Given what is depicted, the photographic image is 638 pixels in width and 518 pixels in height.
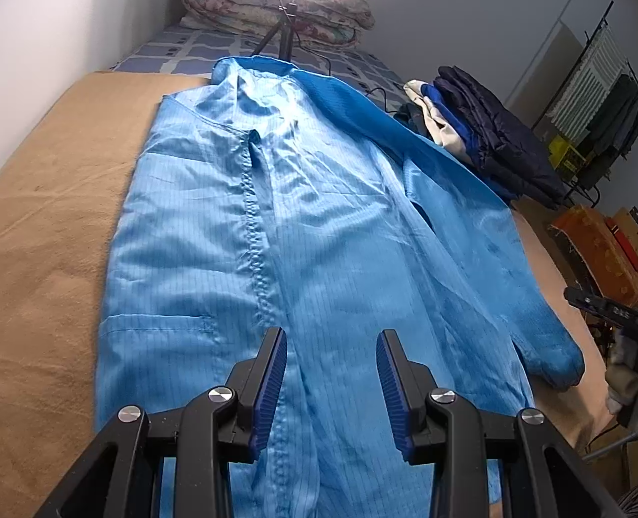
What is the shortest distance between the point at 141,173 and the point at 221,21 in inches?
38.12

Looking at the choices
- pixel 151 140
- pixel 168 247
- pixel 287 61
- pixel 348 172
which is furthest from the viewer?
pixel 287 61

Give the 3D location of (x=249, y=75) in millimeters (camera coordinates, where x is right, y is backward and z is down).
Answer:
(-130, -488, -339)

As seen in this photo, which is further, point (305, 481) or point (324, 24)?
point (324, 24)

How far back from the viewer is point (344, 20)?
0.92 meters

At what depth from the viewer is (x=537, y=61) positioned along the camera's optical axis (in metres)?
1.39

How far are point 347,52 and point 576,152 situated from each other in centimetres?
186.1

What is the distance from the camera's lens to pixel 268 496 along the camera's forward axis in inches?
6.09

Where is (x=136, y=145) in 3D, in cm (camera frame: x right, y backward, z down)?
(-22.8, -31.8, -14.1)

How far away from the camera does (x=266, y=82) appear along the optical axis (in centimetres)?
50.7

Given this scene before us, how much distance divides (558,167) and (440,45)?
127.8 centimetres

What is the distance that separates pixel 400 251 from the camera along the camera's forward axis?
1.157 ft

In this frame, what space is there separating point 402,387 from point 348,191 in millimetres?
340

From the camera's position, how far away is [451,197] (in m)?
0.46

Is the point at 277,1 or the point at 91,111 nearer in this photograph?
the point at 91,111

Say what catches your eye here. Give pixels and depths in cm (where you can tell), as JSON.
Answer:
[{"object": "rolled quilt", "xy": [273, 9]}, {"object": "clothes rack", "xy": [602, 93]}, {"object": "tan blanket", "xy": [28, 293]}, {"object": "tripod", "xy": [286, 37], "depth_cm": 52.0}, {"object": "large light-blue jacket", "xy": [307, 243], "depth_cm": 30.5}]

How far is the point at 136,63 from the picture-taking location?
20.76 inches

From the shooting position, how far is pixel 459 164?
459 mm
